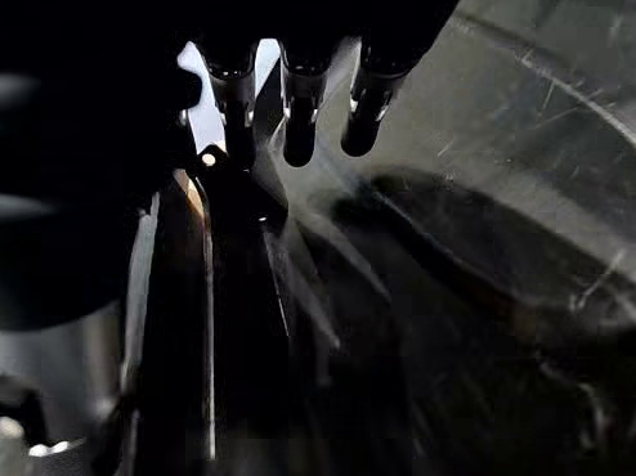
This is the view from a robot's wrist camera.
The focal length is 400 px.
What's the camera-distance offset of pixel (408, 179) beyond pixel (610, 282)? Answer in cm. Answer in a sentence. Pixel (408, 179) sits deeper in the scene than pixel (610, 282), by 4.7 cm.
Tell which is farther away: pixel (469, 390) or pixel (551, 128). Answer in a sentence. As for pixel (469, 390) and pixel (551, 128), the farther away is pixel (551, 128).
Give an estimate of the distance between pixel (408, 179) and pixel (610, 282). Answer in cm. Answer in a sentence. The distance of pixel (408, 179) from pixel (610, 282) is about 7.8 cm.
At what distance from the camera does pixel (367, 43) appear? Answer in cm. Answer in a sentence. Seen from the camera, pixel (367, 43) lies at a depth of 9.0 cm.
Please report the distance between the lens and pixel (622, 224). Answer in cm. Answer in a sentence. Seen from the camera, pixel (622, 224) lies at a depth of 14.4 cm.
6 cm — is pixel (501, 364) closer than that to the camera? no
